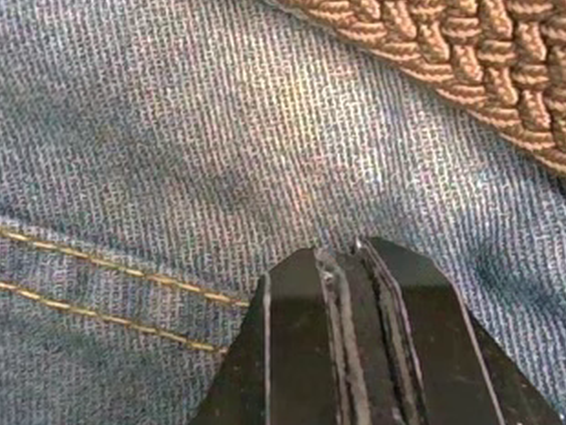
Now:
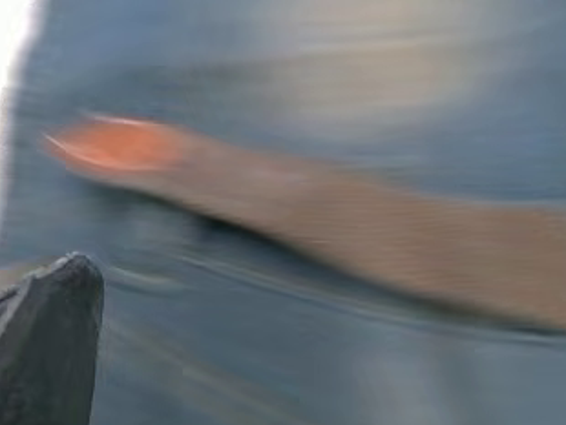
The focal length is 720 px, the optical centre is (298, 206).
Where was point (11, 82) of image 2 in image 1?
out of view
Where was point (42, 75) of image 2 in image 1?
out of view
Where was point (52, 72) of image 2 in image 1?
out of view
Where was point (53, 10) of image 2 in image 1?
out of view
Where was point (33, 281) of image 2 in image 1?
on the gripper
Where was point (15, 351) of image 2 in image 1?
on the gripper
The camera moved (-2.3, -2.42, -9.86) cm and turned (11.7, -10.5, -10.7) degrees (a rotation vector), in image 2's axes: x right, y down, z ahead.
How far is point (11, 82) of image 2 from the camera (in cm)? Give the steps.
Match in image 1: out of view, so can't triangulate
Depth by eye ~ 28.5 cm
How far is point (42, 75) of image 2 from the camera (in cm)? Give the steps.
Match in image 1: out of view, so can't triangulate
Depth by eye ~ 27.9 cm
